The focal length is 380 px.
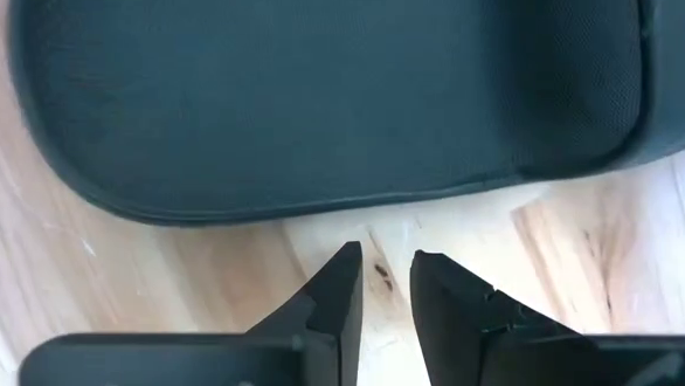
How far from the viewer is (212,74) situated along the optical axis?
109mm

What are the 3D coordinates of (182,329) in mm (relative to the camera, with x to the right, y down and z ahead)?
(-46, 39, 110)

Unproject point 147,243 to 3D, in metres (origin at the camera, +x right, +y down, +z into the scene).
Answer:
(-0.056, 0.015, 0.109)

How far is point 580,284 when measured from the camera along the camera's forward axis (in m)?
0.141

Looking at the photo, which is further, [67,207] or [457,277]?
[67,207]

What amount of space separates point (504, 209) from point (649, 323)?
7.9 cm

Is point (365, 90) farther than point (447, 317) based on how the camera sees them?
Yes

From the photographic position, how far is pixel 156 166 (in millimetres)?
105

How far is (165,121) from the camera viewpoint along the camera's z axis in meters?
0.106

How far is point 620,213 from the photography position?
146mm

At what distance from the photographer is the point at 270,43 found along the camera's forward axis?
11.2 cm

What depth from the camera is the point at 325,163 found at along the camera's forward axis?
11.4 centimetres

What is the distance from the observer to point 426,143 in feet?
0.393

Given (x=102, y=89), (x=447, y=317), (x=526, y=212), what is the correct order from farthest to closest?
(x=526, y=212) > (x=102, y=89) > (x=447, y=317)

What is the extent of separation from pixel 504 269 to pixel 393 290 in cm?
4.2

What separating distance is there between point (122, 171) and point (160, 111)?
0.019 meters

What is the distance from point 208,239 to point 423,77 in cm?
8.3

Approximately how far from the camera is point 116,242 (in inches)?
4.21

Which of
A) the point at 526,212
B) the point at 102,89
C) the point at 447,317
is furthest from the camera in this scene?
the point at 526,212

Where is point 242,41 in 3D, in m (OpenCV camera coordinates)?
(-0.029, -0.044, 0.111)

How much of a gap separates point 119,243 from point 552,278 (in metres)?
0.145

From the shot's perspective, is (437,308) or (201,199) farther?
(201,199)
